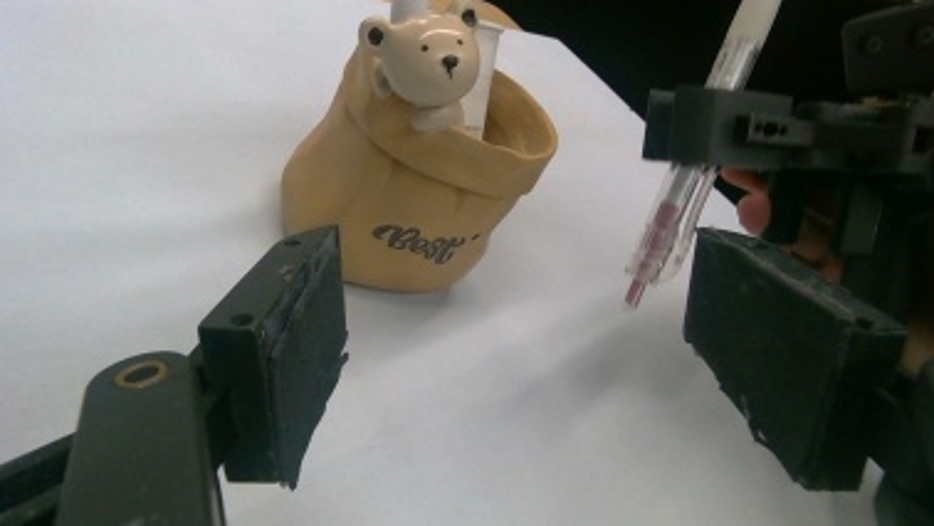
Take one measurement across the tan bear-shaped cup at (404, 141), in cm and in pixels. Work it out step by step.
True size ≈ 7.1 cm
Opposite edges: (337, 92), (505, 214)
Size in the image = sqrt((505 - 337)^2 + (214 - 92)^2) = 208 px
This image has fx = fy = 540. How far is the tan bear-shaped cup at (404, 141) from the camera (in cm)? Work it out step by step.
Depth = focal length * true size / size in the image = 540 * 7.1 / 208 = 18.4 cm
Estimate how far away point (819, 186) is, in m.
0.21
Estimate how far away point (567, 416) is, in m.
0.21
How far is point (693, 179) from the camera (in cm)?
16.7
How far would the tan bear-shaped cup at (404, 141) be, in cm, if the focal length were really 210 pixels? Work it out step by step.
Depth = focal length * true size / size in the image = 210 * 7.1 / 208 = 7.2 cm
